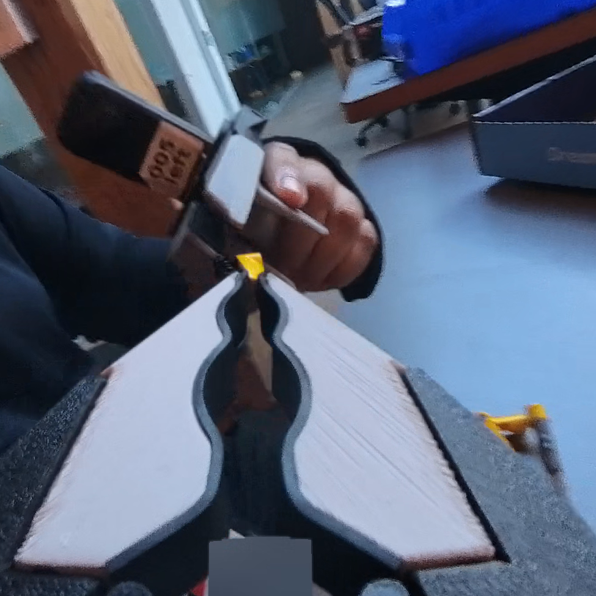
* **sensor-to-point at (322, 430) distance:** 8.3 cm
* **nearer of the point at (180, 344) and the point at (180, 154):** the point at (180, 344)
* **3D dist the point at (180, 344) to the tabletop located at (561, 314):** 29.4 cm
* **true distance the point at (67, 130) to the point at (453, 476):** 27.1 cm
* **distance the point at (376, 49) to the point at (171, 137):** 90.9 cm
